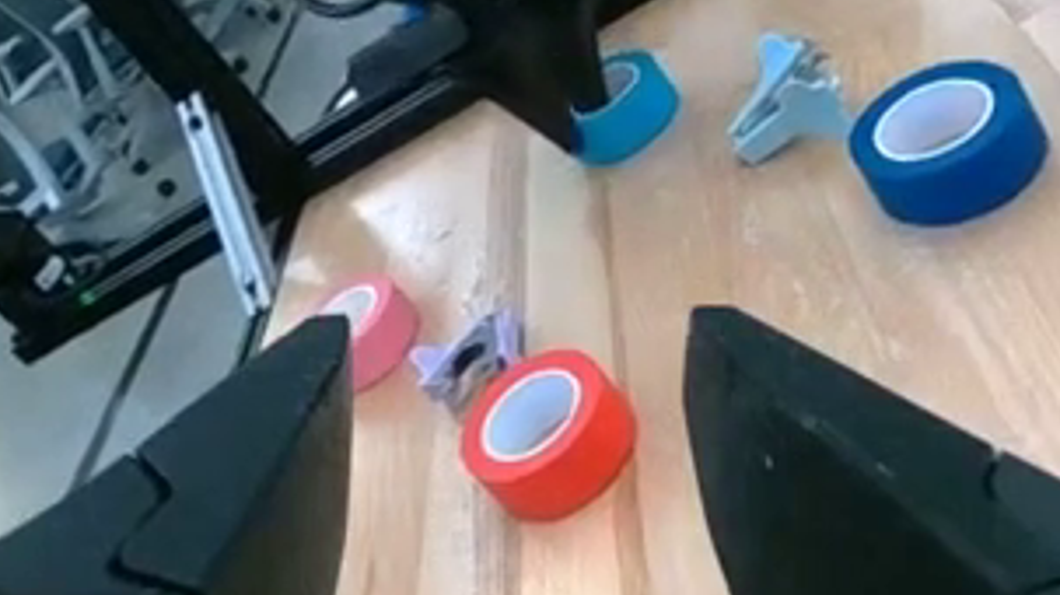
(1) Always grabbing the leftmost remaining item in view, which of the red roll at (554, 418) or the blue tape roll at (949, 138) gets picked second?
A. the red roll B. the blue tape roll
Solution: B. the blue tape roll
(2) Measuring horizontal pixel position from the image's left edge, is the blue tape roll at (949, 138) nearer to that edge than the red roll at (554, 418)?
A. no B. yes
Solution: A. no
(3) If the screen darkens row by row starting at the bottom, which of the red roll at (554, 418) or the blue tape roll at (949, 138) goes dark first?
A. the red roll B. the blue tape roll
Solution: A. the red roll
